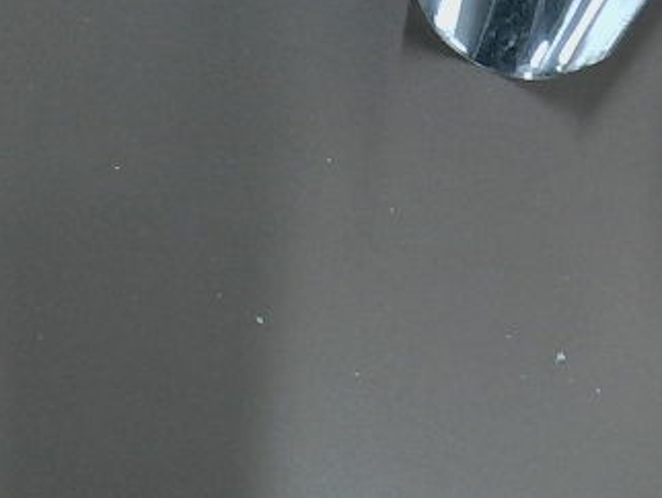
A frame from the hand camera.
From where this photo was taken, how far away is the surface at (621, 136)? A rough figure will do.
~0.32 meters

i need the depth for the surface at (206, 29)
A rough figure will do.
~0.33 meters

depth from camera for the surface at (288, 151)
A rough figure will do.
~0.33 meters

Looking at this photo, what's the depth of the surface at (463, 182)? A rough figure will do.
~0.32 meters

